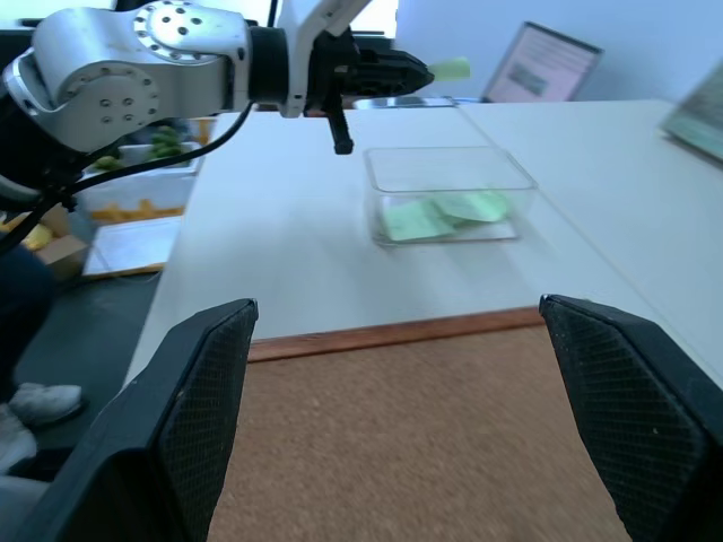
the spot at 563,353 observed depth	3.8 inches
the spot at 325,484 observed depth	8.6 inches
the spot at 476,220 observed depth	17.3 inches
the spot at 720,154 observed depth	22.9 inches
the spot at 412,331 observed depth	12.0 inches
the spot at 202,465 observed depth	2.7 inches
